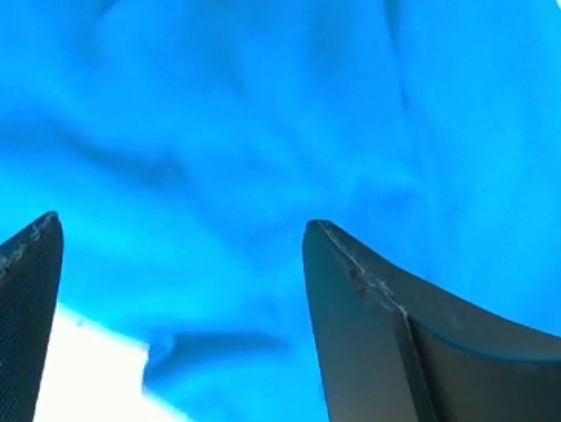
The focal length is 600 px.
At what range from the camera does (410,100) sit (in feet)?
0.651

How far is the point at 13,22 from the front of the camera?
0.574ft

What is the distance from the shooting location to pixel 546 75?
7.76 inches

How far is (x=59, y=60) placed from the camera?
18.2 centimetres

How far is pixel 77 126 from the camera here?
0.642 feet

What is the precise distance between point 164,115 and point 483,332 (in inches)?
5.39

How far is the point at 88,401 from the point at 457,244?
179mm

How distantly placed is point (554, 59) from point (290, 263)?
111 millimetres

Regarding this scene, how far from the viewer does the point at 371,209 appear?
0.220 metres

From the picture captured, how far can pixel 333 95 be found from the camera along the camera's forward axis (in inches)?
7.66

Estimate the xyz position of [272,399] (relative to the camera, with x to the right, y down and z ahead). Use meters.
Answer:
(-0.004, 0.082, 0.272)

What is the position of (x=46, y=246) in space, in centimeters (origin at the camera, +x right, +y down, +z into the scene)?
(-5.2, 0.8, 13.0)

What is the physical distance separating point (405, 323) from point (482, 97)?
0.130 m

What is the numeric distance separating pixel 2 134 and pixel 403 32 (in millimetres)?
136

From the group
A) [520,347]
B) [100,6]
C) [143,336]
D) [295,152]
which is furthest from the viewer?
[143,336]

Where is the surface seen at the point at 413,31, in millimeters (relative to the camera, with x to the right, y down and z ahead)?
(40, -55, 187)

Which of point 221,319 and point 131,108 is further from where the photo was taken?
point 221,319

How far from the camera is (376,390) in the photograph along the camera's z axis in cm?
10.1

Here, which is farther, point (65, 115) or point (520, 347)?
point (65, 115)

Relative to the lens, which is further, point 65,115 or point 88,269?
point 88,269

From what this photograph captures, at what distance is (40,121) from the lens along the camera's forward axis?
194mm

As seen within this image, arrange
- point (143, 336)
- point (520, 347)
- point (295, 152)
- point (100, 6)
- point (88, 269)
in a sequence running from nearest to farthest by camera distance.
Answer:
1. point (520, 347)
2. point (100, 6)
3. point (295, 152)
4. point (88, 269)
5. point (143, 336)

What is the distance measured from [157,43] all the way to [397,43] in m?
0.075
